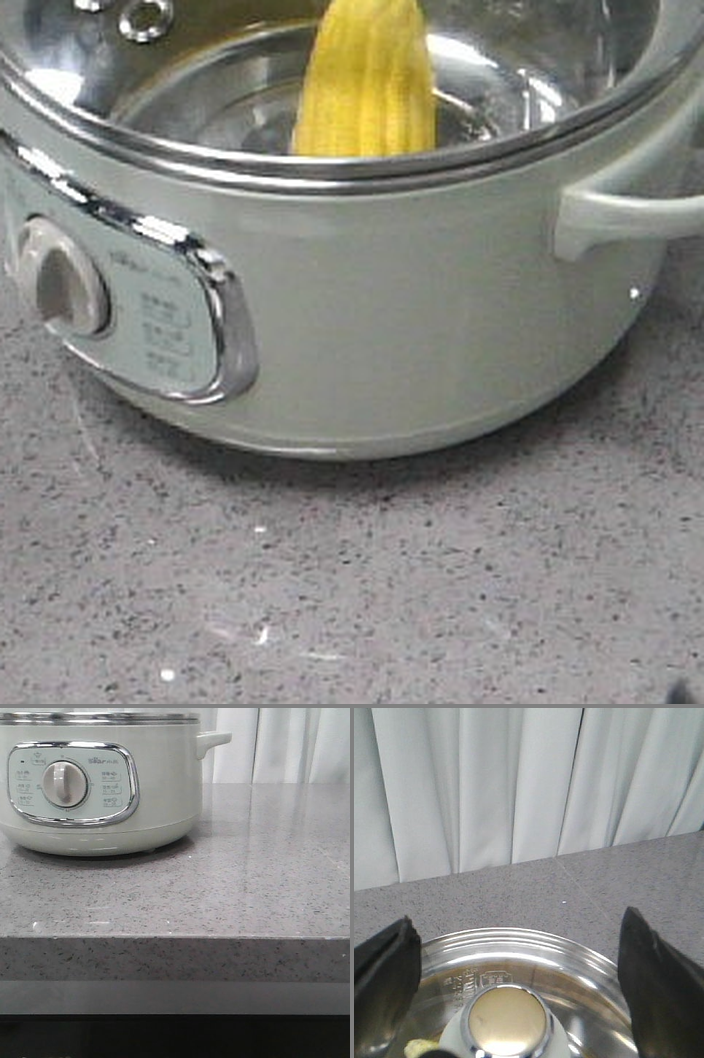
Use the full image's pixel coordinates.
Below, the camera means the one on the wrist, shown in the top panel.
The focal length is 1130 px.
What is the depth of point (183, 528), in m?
0.400
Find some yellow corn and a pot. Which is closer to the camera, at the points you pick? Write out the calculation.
Yellow corn: at (366, 72), depth ≈ 39.7 cm
Pot: at (438, 279), depth ≈ 32.2 cm
Compare the depths: 32.2 < 39.7
Closer to the camera: pot
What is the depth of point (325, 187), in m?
0.296
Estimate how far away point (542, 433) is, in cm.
41.9
